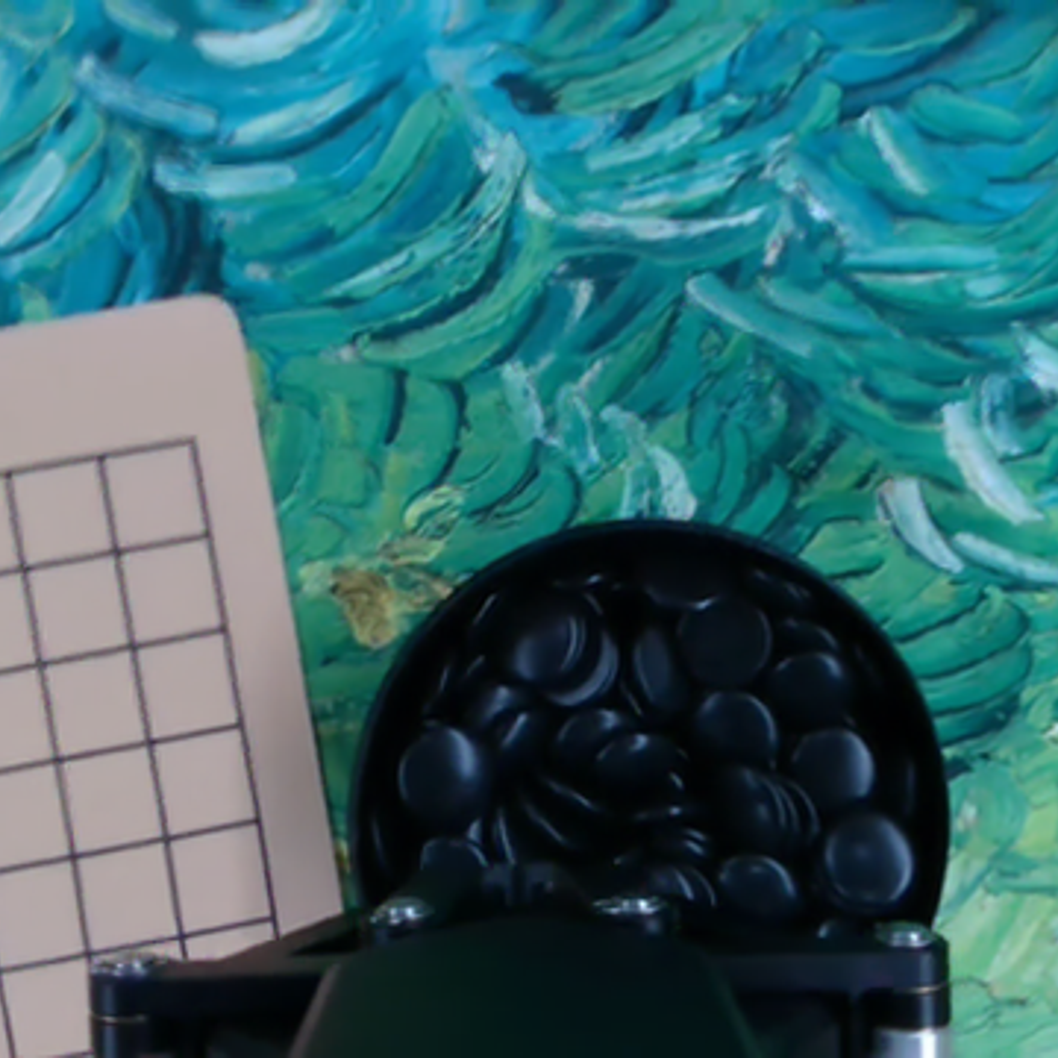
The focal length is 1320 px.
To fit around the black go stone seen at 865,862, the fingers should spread 2.1 cm.
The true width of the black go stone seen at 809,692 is 2.0 cm.
